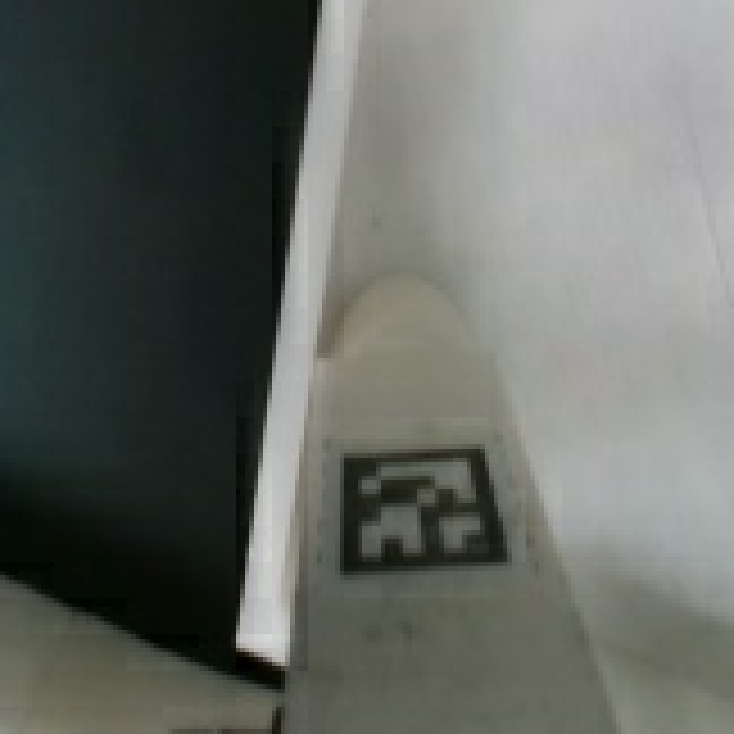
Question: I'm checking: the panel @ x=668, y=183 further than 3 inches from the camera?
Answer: Yep

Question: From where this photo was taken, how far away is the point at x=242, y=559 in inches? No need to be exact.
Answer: Approx. 6 inches

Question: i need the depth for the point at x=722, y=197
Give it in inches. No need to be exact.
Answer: Approx. 6 inches

